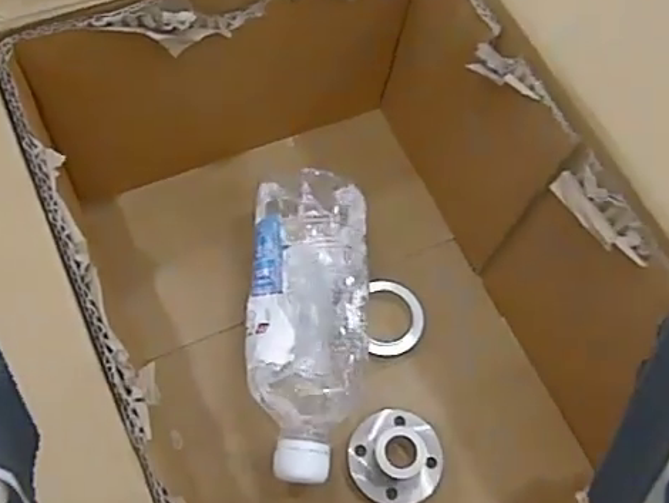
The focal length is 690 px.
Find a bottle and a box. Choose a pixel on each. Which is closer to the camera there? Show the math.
Bottle: at (306, 307), depth ≈ 37.3 cm
Box: at (572, 91), depth ≈ 32.4 cm
Comparison: 32.4 < 37.3
Closer to the camera: box
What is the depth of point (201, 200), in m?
0.45
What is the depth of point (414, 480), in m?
0.39
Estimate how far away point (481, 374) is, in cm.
42.8
